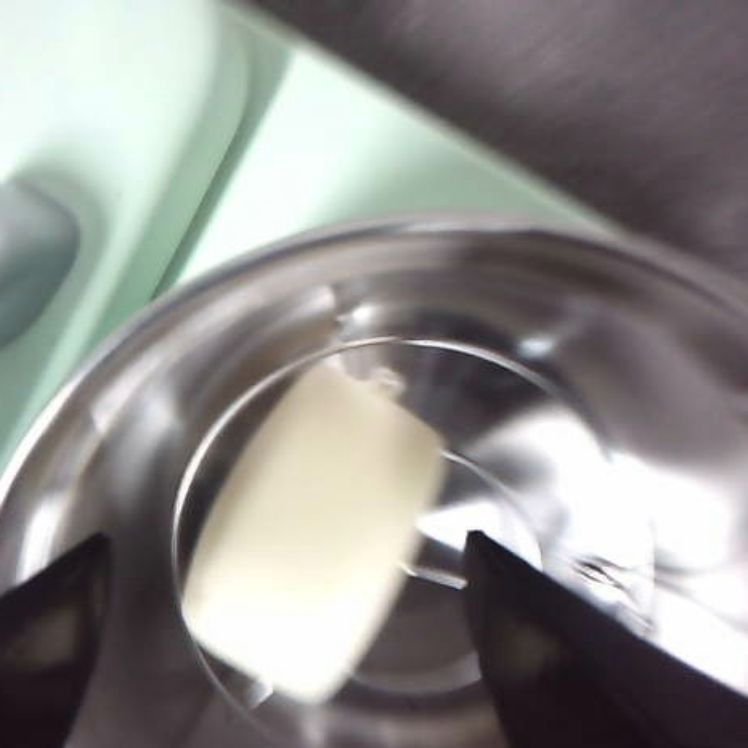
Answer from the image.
the smooth cream oblong bun at (313, 532) grasp width: 3.7 cm
length estimate for the smooth cream oblong bun at (313, 532): 6.1 cm
depth at the smooth cream oblong bun at (313, 532): 13.0 cm
